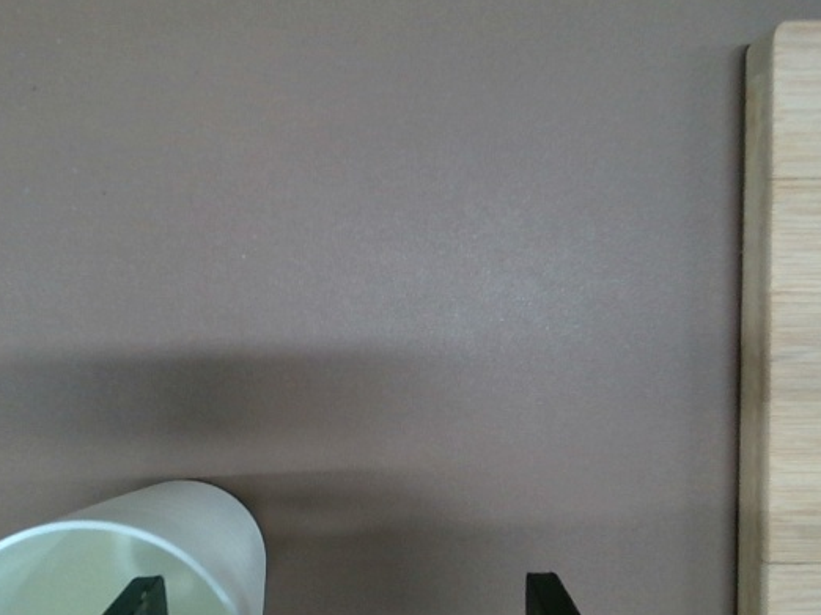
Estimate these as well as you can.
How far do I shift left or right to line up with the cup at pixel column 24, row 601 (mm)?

Roughly 85 mm to the left for the cup at pixel column 24, row 601.

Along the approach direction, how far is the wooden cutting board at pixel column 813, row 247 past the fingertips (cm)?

Estimated 5.1 cm.

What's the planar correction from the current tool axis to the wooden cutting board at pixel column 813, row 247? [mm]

The in-plane displacement from the gripper axis to the wooden cutting board at pixel column 813, row 247 amounts to 157 mm to the right and 93 mm up.

